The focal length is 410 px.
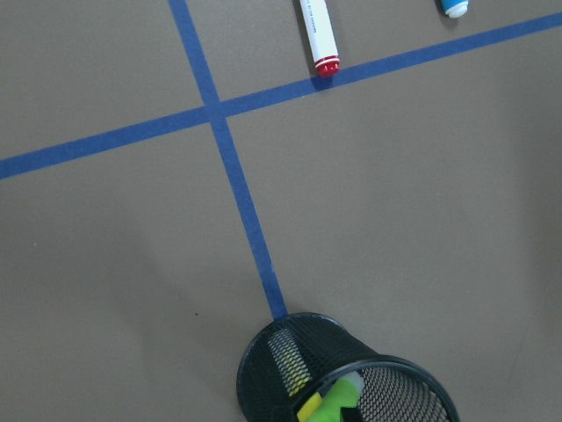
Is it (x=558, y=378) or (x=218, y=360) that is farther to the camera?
(x=558, y=378)

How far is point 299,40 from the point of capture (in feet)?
0.857

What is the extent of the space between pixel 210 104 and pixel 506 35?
0.228 m

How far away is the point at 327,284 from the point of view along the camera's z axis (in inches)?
10.42

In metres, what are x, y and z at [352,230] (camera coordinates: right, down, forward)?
(0.047, 0.014, 0.269)

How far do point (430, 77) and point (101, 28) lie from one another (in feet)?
0.706

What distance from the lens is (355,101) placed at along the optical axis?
27.1 cm

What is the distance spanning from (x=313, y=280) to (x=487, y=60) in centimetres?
20.7

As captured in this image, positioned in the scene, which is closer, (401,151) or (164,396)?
(164,396)

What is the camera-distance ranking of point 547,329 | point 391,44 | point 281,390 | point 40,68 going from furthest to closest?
point 547,329 → point 391,44 → point 40,68 → point 281,390

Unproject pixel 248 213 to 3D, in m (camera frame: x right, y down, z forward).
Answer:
(-0.020, 0.002, 0.252)

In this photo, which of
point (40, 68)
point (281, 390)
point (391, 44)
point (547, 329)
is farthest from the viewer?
point (547, 329)

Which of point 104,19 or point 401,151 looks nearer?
point 104,19

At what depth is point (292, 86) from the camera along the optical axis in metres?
0.260

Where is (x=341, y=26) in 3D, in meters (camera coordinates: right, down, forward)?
(0.040, -0.121, 0.269)

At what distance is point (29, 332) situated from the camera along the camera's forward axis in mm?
221

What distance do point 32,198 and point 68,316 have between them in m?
0.068

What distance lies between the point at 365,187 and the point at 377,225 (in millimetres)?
27

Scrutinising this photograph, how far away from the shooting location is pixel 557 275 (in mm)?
311

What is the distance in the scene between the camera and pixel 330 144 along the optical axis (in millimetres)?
266

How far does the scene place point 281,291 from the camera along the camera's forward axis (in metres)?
0.257

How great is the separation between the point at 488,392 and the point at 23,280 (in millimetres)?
316

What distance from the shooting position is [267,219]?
0.837 feet
